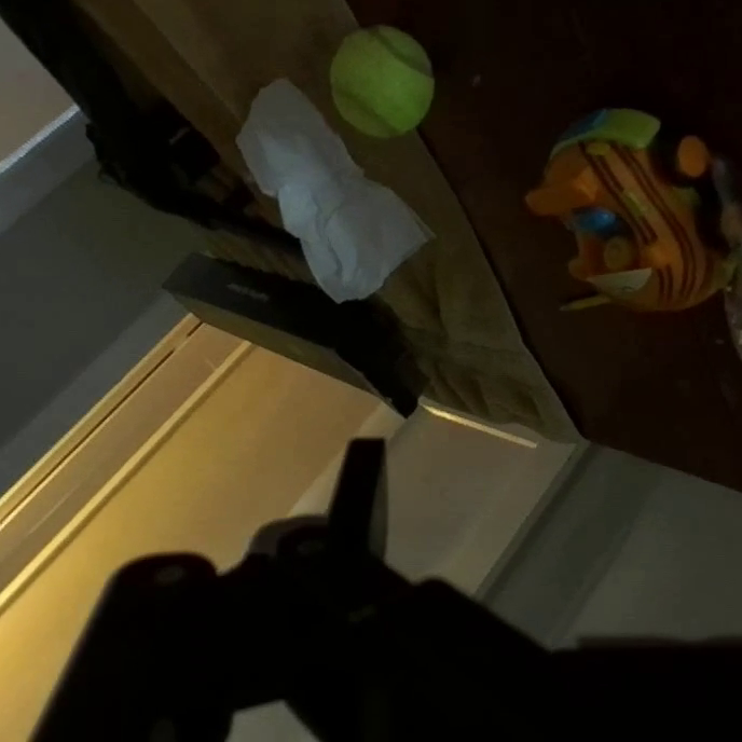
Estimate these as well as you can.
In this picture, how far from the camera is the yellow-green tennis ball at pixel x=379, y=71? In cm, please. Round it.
Approx. 45cm.
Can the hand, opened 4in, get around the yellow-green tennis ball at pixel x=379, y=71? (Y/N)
Y.
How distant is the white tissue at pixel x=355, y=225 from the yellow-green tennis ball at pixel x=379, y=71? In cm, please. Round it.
Approx. 19cm.
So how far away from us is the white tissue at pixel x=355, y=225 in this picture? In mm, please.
Approx. 627mm.
